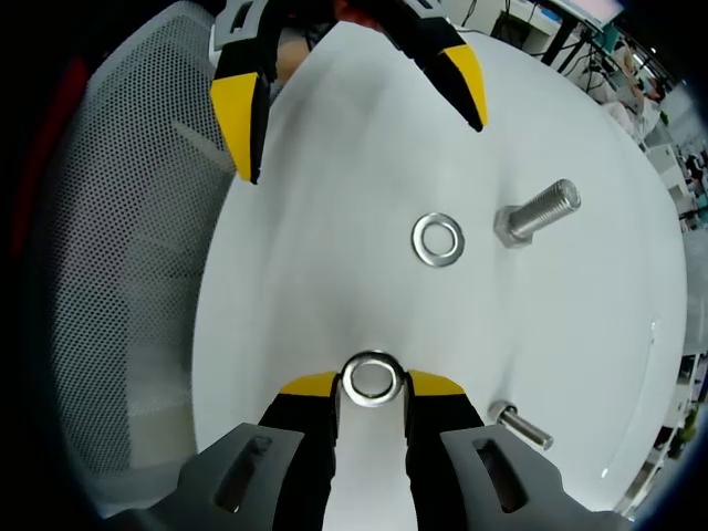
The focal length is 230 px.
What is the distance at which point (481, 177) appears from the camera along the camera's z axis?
0.504ft

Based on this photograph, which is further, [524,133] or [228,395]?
[524,133]

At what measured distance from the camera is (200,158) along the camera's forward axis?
0.539ft

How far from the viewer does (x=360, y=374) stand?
13.3 cm

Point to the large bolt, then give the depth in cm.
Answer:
(539,210), 10.4 cm

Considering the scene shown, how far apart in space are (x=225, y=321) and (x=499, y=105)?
0.317 m

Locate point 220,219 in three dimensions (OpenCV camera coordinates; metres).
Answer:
(-0.107, -0.039, 0.152)

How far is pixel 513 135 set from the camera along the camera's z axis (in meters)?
0.162

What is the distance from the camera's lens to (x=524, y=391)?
0.129 m

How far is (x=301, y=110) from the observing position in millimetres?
166

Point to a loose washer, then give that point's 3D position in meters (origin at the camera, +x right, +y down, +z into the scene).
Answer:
[439, 238], at (0.050, -0.021, 0.146)

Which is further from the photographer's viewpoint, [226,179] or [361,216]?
[226,179]

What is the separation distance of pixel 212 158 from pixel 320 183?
12.7 centimetres

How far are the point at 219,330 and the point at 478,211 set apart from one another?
201mm

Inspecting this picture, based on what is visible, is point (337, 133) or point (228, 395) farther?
point (337, 133)

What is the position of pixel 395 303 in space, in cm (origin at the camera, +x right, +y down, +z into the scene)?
(2.0, 2.0, 14.1)

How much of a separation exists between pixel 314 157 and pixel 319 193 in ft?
0.104

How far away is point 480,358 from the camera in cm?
13.4

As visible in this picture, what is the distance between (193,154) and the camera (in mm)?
156
